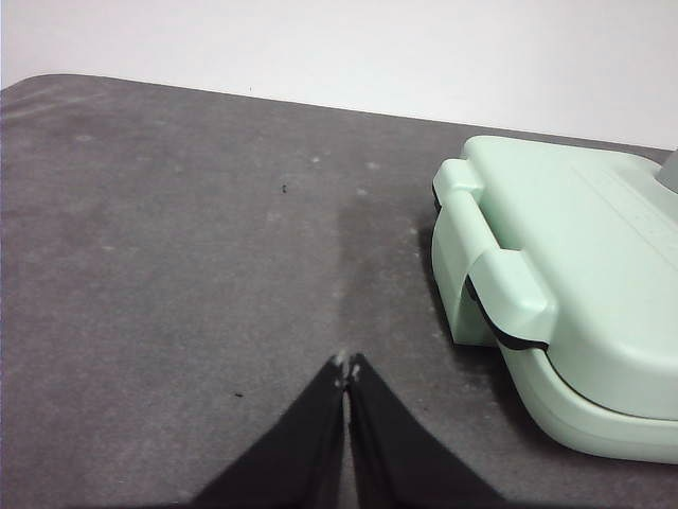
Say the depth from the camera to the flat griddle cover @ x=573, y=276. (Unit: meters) around 0.230 m
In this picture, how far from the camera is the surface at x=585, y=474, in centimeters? around 24.2 cm
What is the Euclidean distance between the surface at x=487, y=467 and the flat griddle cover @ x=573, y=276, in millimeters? around 102 mm
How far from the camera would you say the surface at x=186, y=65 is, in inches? around 26.1 in
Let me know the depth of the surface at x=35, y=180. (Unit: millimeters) around 418 mm
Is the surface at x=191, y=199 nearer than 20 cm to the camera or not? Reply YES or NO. NO
